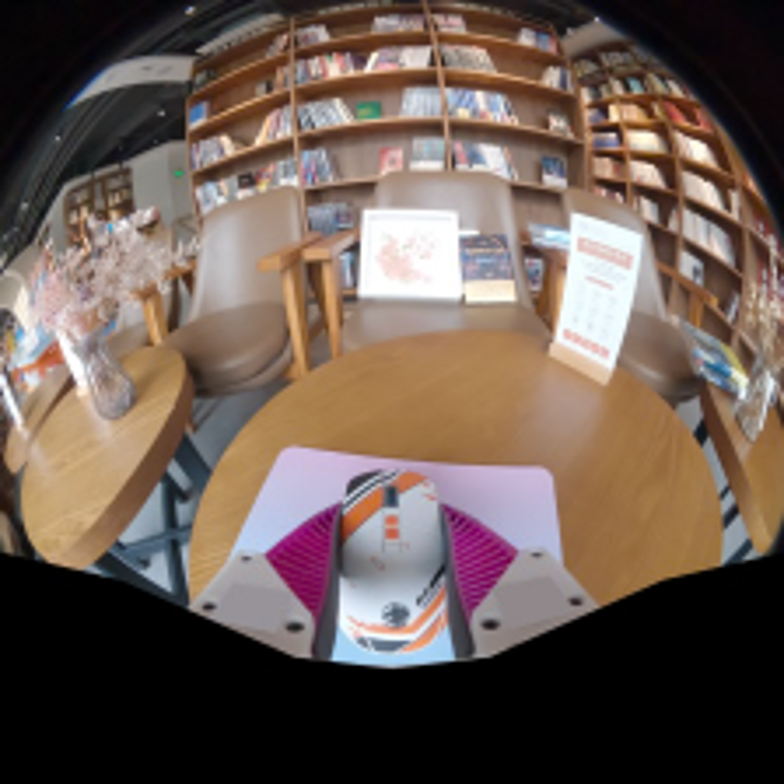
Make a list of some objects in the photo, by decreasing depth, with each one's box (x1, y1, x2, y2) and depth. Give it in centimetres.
dark blue book: [542, 158, 567, 189]; 127.1 cm
brown leather chair: [161, 186, 308, 396]; 88.0 cm
white framed picture: [357, 210, 462, 301]; 82.1 cm
brown leather chair: [343, 172, 550, 350]; 80.7 cm
dark blue book: [458, 234, 518, 304]; 79.3 cm
white menu sign: [556, 214, 644, 378]; 28.7 cm
round wooden side table: [189, 332, 721, 606]; 20.7 cm

